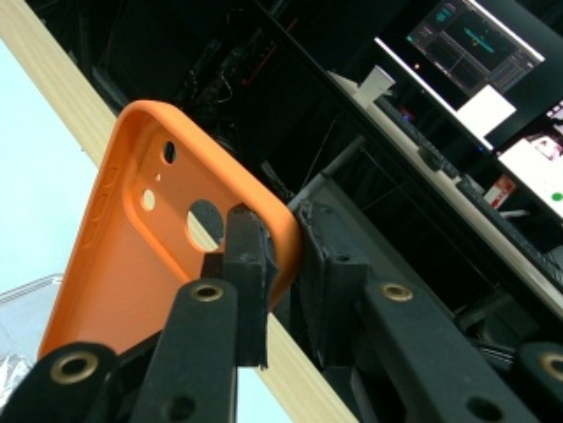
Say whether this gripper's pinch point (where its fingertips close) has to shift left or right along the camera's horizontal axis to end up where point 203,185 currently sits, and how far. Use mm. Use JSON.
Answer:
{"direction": "left", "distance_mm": 23}

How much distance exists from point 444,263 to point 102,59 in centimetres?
160.5

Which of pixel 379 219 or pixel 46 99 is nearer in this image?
pixel 46 99

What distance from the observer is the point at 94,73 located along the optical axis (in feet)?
4.840

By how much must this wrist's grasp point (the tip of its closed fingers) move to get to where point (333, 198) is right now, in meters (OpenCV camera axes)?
(0.208, -0.060, 1.467)

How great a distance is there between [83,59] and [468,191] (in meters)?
1.422

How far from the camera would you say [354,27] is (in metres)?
1.451

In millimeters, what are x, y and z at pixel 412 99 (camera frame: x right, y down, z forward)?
(475, -409, 1442)

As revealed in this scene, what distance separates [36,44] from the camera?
432 millimetres

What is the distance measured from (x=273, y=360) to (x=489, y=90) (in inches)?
50.45

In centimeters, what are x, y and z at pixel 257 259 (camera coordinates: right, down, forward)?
(-0.5, 1.0, 7.6)

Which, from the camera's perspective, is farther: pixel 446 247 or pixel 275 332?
pixel 446 247

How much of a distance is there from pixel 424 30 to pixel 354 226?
741 millimetres

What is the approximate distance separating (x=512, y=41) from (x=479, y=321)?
1.020 metres

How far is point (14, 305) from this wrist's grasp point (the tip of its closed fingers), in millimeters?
123

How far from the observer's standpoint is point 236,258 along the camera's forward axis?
7.6 cm

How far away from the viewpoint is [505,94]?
50.48 inches

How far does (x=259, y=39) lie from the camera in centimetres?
186.2

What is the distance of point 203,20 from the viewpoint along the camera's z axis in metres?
1.409

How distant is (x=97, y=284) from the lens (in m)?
0.154

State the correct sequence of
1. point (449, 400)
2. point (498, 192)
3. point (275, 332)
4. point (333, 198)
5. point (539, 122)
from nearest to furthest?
point (449, 400)
point (275, 332)
point (539, 122)
point (498, 192)
point (333, 198)

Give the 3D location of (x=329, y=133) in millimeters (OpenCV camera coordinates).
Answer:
(210, -347, 1719)

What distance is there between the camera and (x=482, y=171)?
58.94 inches

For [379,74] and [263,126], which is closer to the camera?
[379,74]

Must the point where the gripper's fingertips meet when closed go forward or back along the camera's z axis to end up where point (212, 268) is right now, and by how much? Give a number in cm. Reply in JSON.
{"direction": "back", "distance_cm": 3.0}

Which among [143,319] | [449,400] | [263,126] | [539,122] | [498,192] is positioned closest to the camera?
[449,400]

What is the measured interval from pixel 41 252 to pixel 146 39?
1434 millimetres
